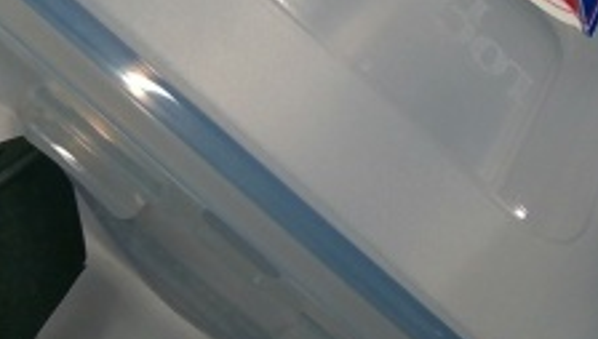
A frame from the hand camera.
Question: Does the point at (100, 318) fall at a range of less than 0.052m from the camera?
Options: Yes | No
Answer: No

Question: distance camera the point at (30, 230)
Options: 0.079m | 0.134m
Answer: 0.079m

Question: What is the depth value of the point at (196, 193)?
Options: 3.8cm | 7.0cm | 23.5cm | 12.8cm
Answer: 7.0cm

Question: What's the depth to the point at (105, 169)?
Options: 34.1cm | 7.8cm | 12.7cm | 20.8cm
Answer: 7.8cm

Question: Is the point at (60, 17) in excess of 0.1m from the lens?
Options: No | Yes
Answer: No

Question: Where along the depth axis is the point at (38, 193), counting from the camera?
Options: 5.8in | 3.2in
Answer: 3.2in

